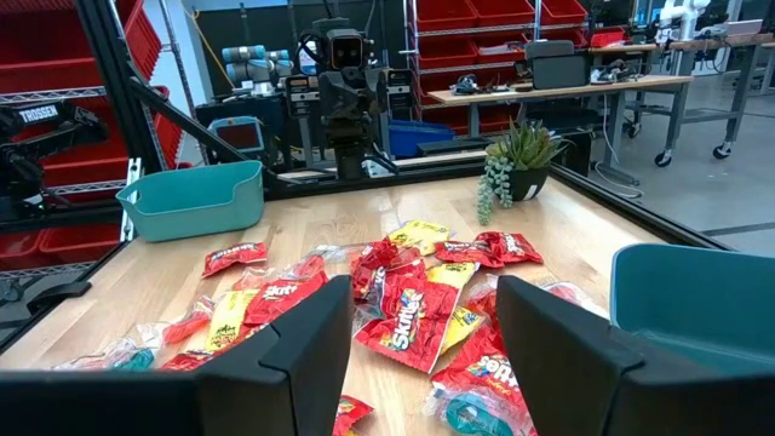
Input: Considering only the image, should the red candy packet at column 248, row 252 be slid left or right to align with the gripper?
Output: right
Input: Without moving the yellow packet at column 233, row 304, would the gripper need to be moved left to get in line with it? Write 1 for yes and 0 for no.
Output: 1
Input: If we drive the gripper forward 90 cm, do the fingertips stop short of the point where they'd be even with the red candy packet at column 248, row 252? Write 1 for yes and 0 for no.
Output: 0
